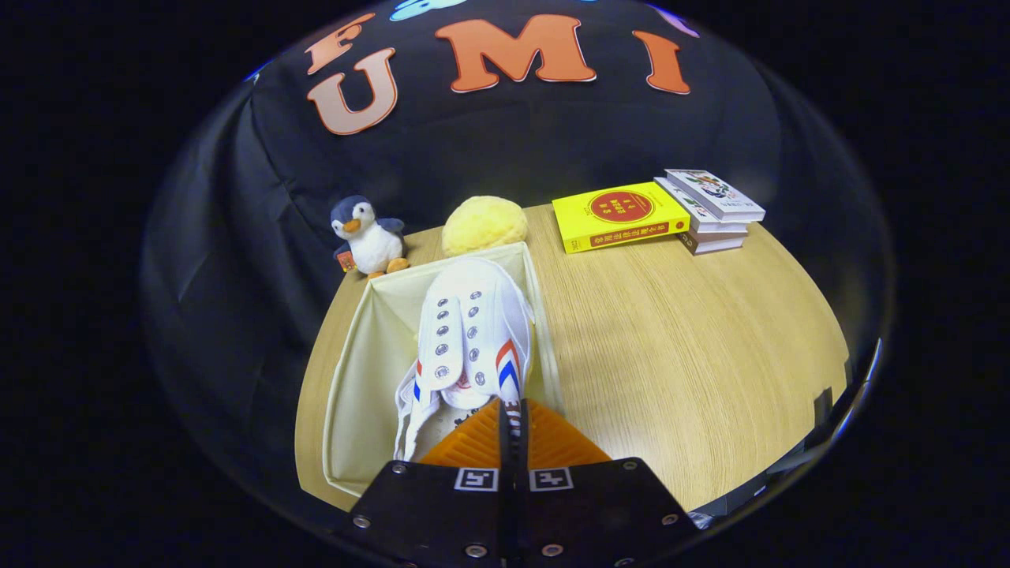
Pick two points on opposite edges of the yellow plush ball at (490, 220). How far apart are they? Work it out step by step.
Physical size ≈ 15.2 cm
Edge pixels: (442, 231), (523, 213)
Size in the image = √((523 - 442)² + (231 - 213)²) = 83 px
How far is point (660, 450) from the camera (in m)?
0.20
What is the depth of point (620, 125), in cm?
49.2
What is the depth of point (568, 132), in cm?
52.4
